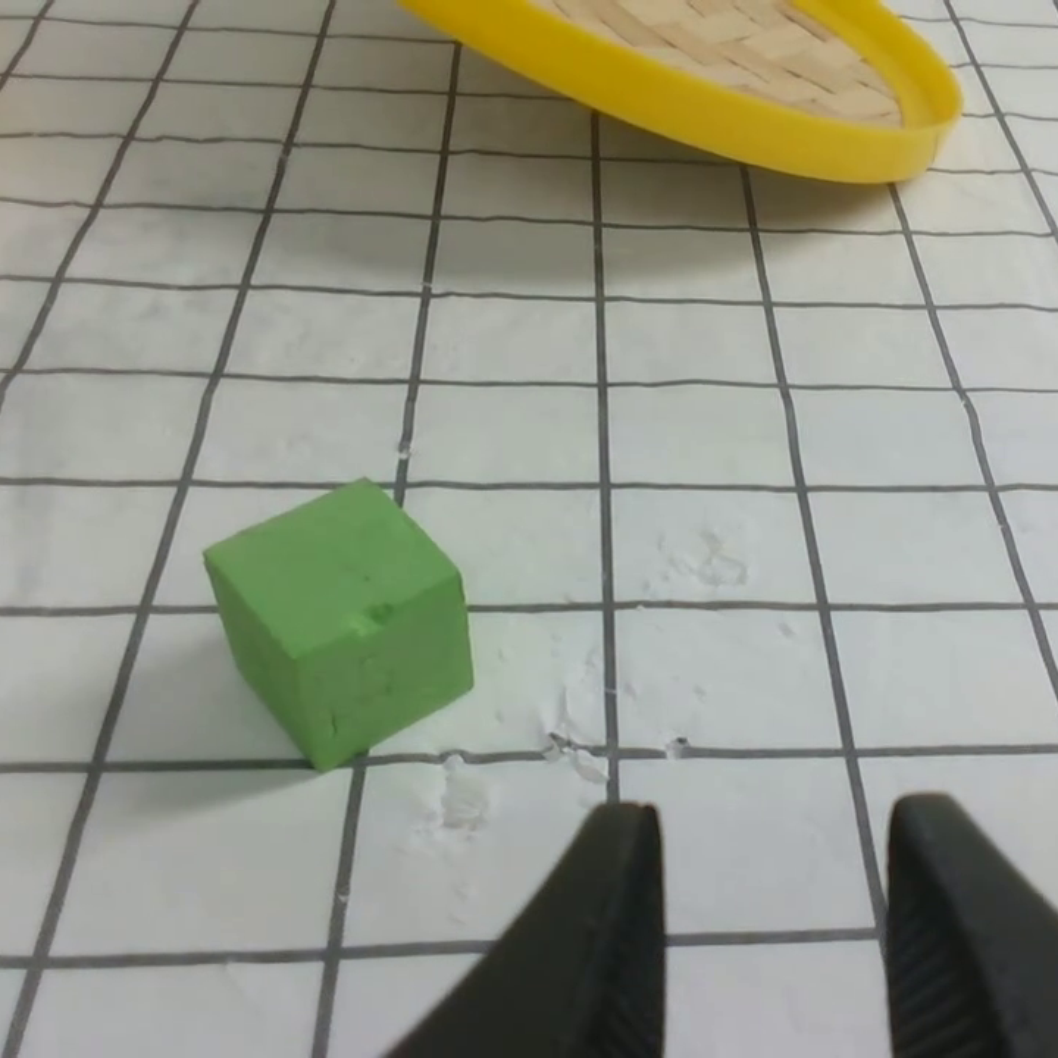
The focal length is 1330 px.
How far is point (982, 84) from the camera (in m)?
0.485
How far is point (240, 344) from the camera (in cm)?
34.5
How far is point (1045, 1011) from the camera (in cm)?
8.0
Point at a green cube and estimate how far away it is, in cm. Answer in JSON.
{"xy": [334, 578], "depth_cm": 24.0}
